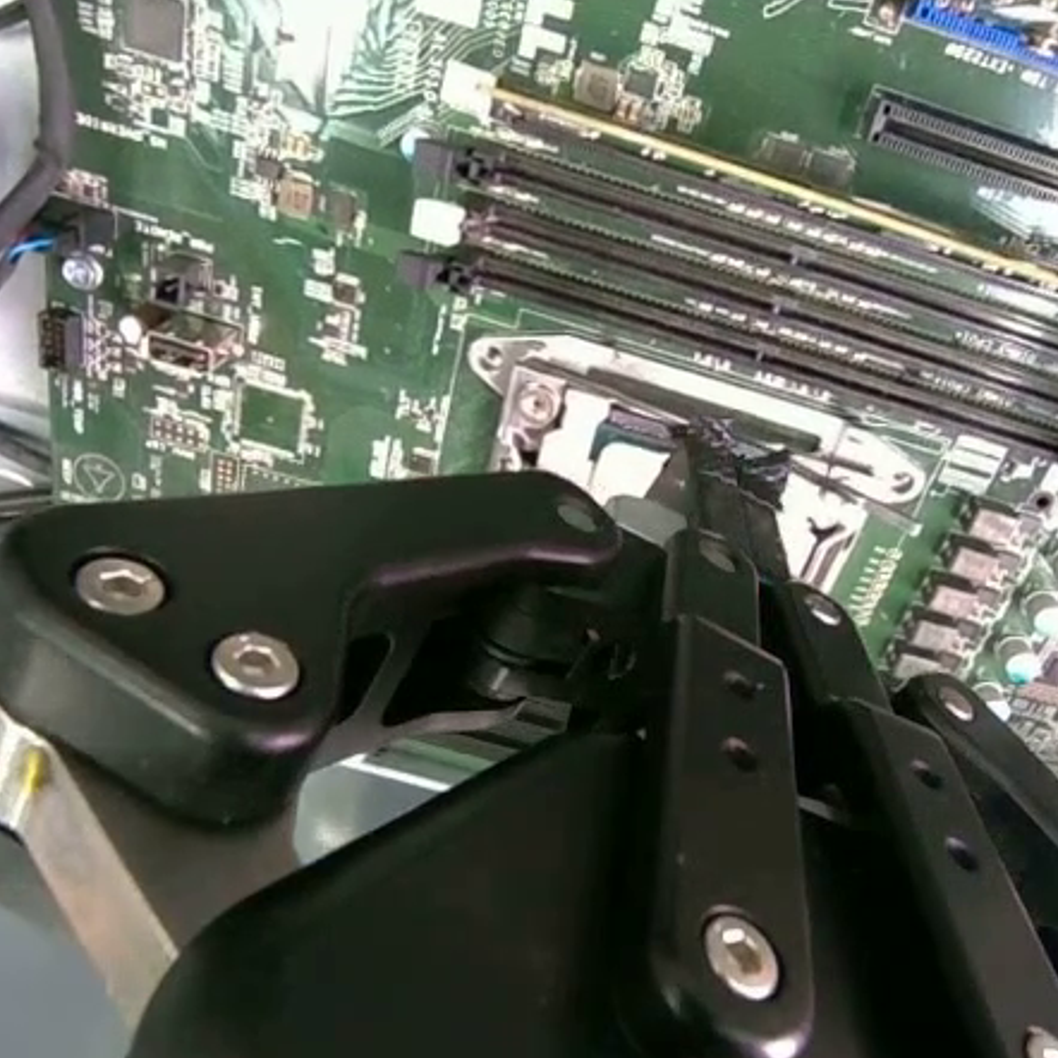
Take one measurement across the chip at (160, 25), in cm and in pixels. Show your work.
Physical size ≈ 1.2 cm
Endpoints: (123, 25), (185, 25)
Size in pixels = 185 - 123 = 62 px
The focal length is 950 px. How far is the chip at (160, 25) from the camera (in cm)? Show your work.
Depth = focal length * physical size / size in pixels = 950 * 1.2 / 62 = 18.4 cm
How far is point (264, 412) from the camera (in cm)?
21.4
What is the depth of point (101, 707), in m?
0.07
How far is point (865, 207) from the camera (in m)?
0.18
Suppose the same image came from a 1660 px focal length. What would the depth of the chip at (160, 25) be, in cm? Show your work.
Depth = focal length * physical size / size in pixels = 1660 * 1.2 / 62 = 32.1 cm
